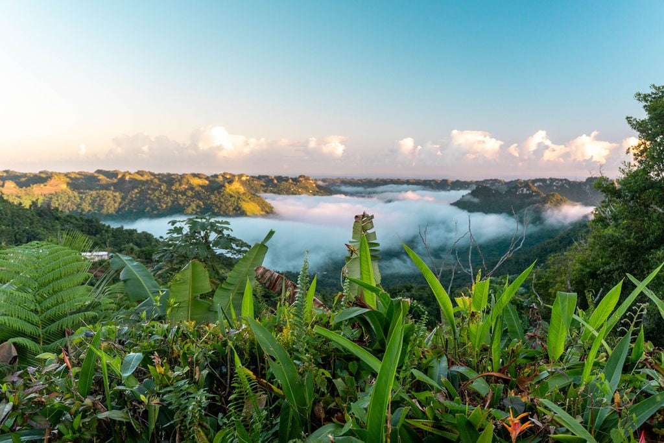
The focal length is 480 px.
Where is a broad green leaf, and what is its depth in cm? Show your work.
Location: (283, 368)
Edge pixels: (251, 318), (307, 416)
Apparent size = sqrt((307 - 251)**2 + (416 - 318)**2) = 113 px
Physical size ~ 40.9 cm
Depth = focal length * physical size / apparent size = 480 * 40.9 / 113 = 173.7 cm
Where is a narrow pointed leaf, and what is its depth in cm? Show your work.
Location: (436, 290)
Edge pixels: (404, 244), (455, 336)
Apparent size = sqrt((455 - 404)**2 + (336 - 244)**2) = 105 px
Physical size ~ 42.0 cm
Depth = focal length * physical size / apparent size = 480 * 42.0 / 105 = 192.0 cm
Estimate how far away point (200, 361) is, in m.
1.834
